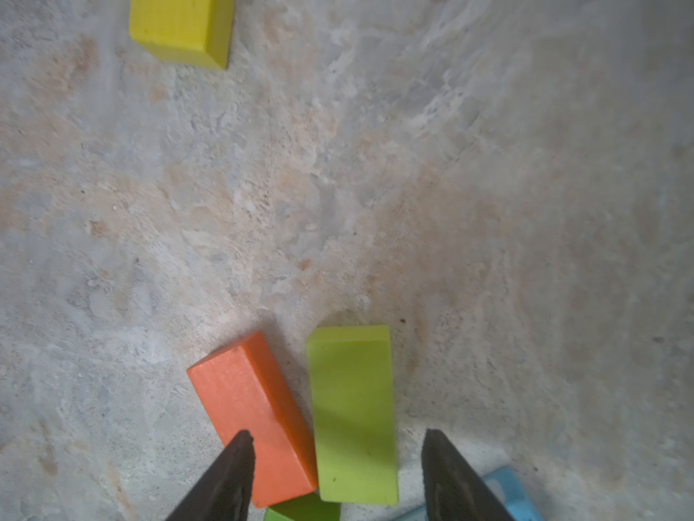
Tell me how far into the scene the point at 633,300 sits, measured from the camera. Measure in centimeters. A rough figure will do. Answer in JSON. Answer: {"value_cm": 10}
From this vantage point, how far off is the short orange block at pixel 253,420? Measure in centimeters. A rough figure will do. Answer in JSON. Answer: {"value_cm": 11}
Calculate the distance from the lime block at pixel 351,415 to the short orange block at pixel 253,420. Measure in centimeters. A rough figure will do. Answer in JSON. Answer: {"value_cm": 4}
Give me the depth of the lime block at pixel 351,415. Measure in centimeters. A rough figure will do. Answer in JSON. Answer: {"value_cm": 10}
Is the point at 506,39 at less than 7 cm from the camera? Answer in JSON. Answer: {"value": false}
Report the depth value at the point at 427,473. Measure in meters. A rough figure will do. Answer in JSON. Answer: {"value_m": 0.09}
